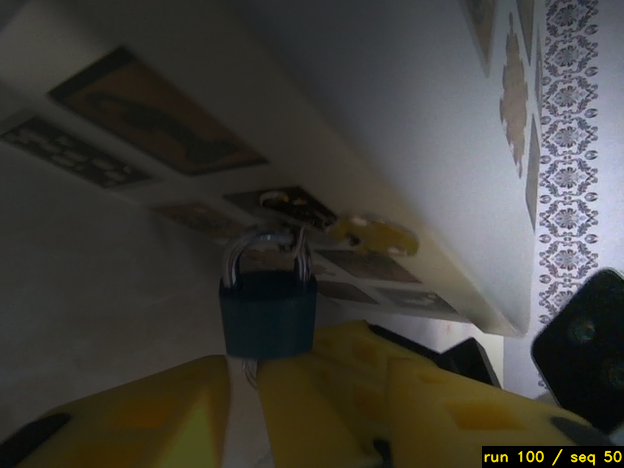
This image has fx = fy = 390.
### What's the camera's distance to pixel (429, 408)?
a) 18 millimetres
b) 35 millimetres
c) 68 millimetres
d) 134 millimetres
c

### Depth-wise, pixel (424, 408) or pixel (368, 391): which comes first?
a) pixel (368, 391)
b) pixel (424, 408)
b

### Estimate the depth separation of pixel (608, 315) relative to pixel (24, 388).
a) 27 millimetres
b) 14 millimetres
a

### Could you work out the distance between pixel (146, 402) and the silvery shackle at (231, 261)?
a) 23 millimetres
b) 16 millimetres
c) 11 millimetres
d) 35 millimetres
d

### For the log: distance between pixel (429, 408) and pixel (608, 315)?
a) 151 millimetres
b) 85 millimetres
b

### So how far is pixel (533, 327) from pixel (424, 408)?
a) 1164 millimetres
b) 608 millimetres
b

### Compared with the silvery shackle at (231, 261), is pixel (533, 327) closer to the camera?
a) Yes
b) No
b

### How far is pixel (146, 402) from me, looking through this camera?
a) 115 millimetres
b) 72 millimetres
b

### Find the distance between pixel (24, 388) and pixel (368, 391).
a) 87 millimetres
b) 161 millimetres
a

